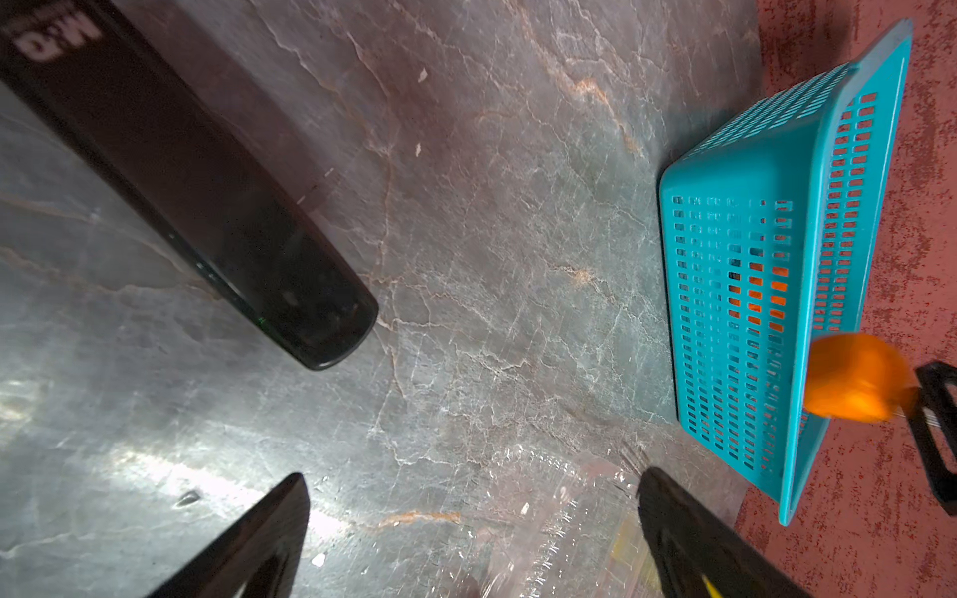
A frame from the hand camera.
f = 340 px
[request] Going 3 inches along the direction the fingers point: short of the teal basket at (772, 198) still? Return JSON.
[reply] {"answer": true}
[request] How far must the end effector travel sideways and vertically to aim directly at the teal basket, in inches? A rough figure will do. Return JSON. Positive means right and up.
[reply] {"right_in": 7, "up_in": 2}
